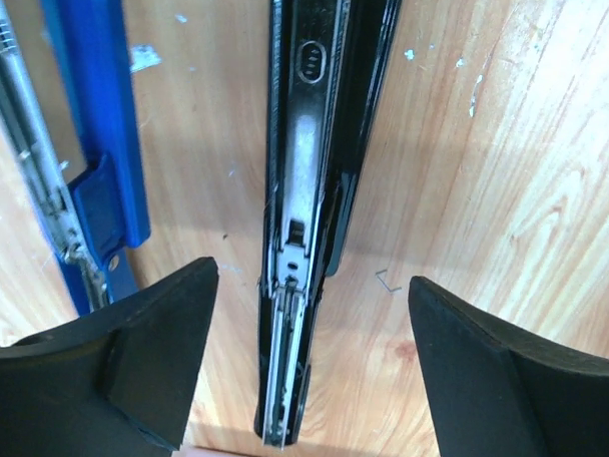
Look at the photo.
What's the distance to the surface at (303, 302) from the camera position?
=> Approx. 0.150 metres.
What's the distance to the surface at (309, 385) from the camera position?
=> Approx. 0.239 metres.
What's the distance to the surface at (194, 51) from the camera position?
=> Approx. 0.125 metres.
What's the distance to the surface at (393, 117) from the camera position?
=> Approx. 0.126 metres.
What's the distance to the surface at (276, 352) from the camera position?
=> Approx. 0.178 metres.
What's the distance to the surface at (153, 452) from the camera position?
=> Approx. 0.104 metres.
